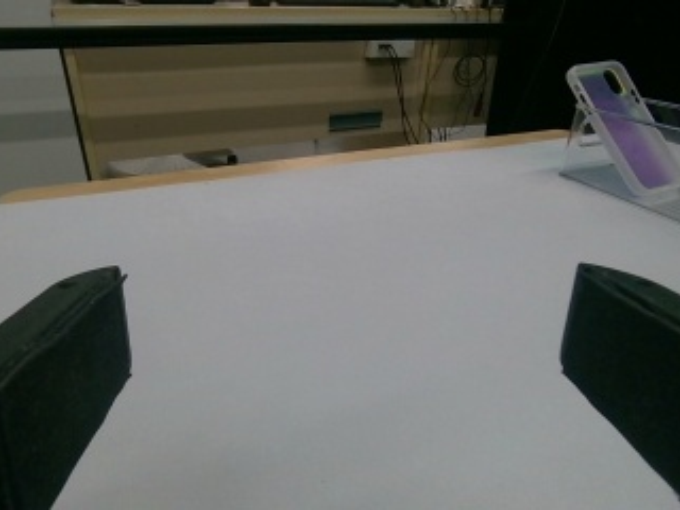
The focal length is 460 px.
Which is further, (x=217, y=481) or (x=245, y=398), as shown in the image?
(x=245, y=398)

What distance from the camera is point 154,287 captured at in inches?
11.07

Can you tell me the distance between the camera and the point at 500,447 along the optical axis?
0.20 m

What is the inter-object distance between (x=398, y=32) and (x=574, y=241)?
1039 mm

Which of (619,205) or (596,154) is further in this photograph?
(596,154)

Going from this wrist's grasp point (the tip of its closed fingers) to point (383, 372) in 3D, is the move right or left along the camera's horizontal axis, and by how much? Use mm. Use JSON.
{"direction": "right", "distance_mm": 22}

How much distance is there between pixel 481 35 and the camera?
4.494 ft

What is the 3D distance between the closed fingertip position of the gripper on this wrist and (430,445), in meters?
0.12

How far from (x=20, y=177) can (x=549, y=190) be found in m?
1.38

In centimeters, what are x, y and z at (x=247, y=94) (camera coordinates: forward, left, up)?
(145.0, 29.8, 51.4)

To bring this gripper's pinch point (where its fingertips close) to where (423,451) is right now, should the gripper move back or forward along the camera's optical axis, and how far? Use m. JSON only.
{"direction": "forward", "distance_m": 0.079}

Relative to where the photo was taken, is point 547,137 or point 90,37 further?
point 90,37

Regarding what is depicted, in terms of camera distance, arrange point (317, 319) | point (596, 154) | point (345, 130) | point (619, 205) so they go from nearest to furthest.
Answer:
point (317, 319) → point (619, 205) → point (596, 154) → point (345, 130)

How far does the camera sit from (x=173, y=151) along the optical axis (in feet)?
4.72

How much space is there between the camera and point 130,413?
0.641 ft

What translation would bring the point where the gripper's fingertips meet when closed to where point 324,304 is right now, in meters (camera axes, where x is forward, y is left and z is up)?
(0.165, 0.010, -0.024)

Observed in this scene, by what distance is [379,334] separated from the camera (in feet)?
0.84

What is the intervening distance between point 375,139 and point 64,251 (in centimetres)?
152.7

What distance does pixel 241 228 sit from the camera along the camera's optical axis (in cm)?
36.0

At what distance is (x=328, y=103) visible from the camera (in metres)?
1.59

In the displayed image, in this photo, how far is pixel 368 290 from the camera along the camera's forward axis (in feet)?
0.97

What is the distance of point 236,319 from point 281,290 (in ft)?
0.13

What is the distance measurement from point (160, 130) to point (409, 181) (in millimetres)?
1153

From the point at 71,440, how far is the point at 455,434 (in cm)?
16.9

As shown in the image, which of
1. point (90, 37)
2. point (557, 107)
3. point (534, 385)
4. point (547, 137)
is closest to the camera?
point (534, 385)

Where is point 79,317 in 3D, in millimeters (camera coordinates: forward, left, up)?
(70, 42, -10)

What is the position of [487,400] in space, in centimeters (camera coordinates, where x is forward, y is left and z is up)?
(22.0, -6.8, -6.7)
